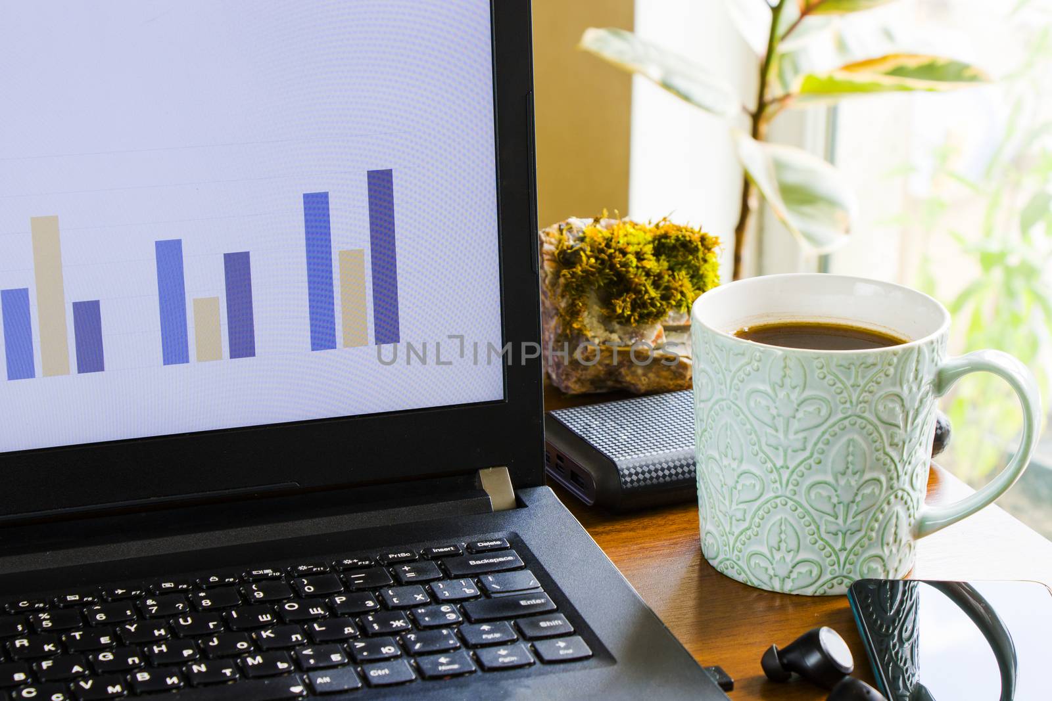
> Which one's further back, the earbud located at (811,658) or the spot at (849,313)?
(1) the spot at (849,313)
(2) the earbud located at (811,658)
(1)
> Which one's further back, the green leaf located at (889,77) or the pale green ceramic mug located at (827,432)?
(1) the pale green ceramic mug
(2) the green leaf
(2)
> Which one's further back, the mug handle or the power bank?
(1) the mug handle
(2) the power bank
(2)
> what depth is the spot at (384,69) at
(1) 54.3 cm
(2) 105.9 cm
(1)
